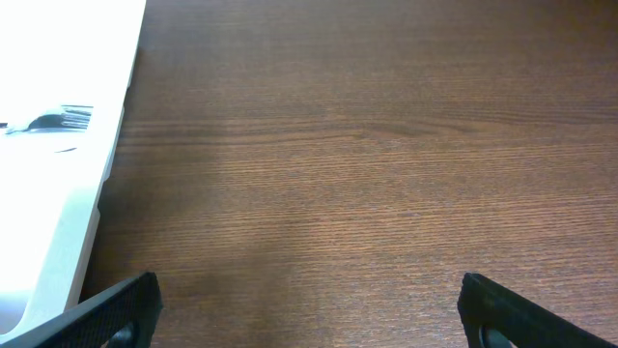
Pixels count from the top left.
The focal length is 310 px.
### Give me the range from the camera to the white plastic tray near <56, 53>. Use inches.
12.2 inches

